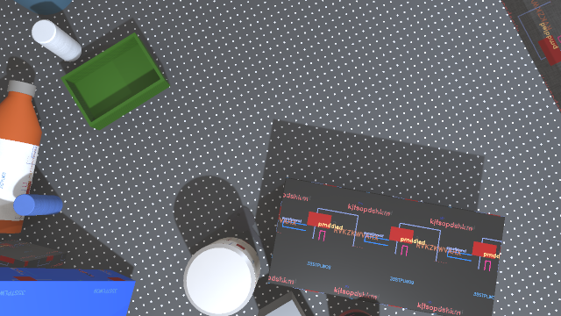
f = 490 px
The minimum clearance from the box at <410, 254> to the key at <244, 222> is 0.012 meters.
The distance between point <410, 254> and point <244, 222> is 0.207 meters.
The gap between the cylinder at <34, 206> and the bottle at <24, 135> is 0.009 meters.
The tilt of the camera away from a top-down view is 6 deg.
